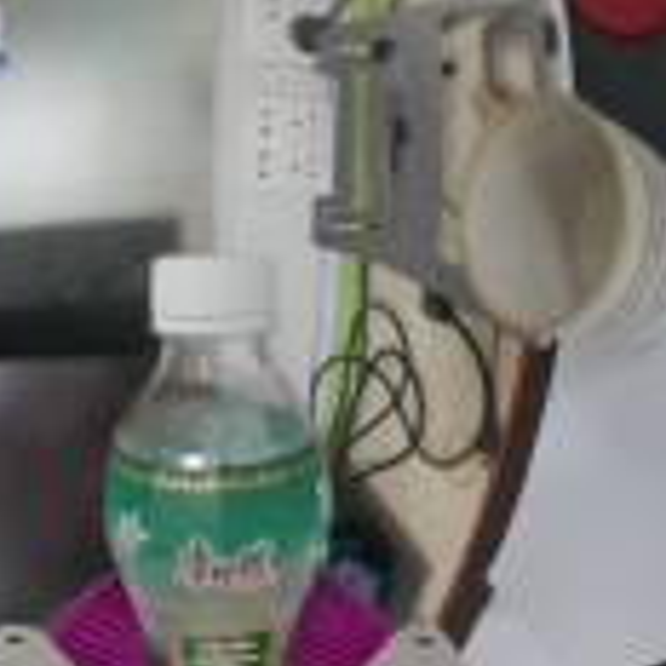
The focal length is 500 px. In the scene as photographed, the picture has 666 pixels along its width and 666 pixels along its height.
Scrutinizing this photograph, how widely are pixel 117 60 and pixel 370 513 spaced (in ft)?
1.562

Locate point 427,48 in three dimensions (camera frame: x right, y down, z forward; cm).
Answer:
(7.3, -18.5, 28.9)

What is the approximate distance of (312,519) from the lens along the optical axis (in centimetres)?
10.4

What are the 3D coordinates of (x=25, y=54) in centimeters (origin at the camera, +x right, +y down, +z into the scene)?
(-25.1, -25.4, 33.0)

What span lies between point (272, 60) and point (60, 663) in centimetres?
43.1

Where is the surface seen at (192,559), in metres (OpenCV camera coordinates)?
(-0.026, 0.045, 0.090)

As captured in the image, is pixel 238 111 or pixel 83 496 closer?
pixel 83 496

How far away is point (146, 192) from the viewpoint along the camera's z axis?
419 mm

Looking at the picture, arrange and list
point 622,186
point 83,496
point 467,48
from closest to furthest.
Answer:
point 622,186, point 467,48, point 83,496

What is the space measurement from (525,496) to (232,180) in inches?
12.95

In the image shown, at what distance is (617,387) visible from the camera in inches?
8.63

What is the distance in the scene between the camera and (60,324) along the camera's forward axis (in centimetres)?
42.2

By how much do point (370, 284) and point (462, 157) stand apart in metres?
0.174

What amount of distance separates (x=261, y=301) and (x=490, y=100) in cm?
15.1

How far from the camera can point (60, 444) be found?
0.350 meters

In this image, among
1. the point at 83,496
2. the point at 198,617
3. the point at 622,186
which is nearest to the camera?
the point at 198,617

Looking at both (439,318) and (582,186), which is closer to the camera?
(582,186)

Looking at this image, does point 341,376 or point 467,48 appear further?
point 341,376

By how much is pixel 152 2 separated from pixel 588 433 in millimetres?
467

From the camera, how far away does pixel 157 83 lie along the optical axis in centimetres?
38.9

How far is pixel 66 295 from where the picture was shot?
416mm

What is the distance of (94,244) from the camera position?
41.3cm

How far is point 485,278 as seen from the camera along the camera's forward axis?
19.5 cm
